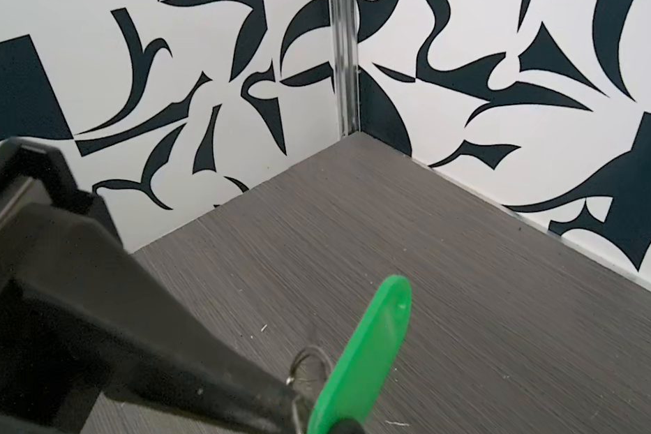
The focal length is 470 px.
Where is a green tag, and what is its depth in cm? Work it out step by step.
Location: (362, 368)
Edges: (332, 427), (409, 283)
Apparent size = √((409 - 332)² + (427 - 283)²) = 163 px
Real size ≈ 3.9 cm
Distance from the camera = focal length · real size / apparent size = 470 · 3.9 / 163 = 11.2 cm
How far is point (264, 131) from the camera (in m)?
0.839
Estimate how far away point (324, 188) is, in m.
0.762
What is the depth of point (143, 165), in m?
0.730
